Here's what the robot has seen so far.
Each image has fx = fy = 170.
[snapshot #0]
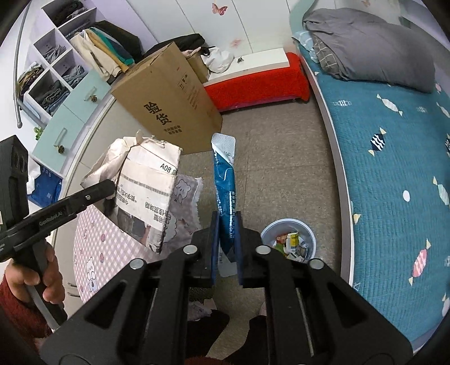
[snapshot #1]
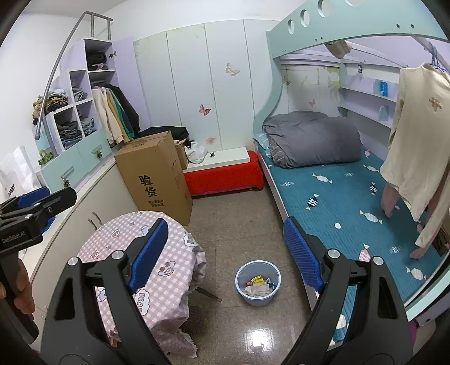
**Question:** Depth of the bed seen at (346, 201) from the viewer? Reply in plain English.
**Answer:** It's 0.910 m away.

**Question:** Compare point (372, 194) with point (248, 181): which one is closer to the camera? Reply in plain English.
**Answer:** Point (372, 194) is closer to the camera.

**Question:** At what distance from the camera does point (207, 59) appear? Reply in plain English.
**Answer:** Approximately 1.467 m.

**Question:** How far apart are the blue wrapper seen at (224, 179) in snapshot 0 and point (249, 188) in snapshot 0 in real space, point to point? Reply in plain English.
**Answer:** roughly 0.993 m

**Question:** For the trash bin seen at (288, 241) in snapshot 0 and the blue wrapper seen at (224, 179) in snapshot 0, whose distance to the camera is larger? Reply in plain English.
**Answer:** The trash bin sits farther back.

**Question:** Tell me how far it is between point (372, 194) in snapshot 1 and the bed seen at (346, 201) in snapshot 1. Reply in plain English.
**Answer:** It comes to 0.260 m.

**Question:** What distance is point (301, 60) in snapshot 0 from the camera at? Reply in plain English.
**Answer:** I'd estimate 1.039 m.

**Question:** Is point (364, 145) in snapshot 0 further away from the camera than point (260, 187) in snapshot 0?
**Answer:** no

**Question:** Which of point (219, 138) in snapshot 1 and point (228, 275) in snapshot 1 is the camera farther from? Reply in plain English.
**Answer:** The more distant is point (219, 138) in snapshot 1.

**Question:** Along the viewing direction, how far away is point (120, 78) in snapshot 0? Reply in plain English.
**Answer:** About 1.008 m.

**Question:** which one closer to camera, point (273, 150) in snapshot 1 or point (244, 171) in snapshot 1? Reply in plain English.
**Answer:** point (273, 150) in snapshot 1

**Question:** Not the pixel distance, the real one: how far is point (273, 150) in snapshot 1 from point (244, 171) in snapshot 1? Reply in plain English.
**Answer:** Looks like 0.428 m.

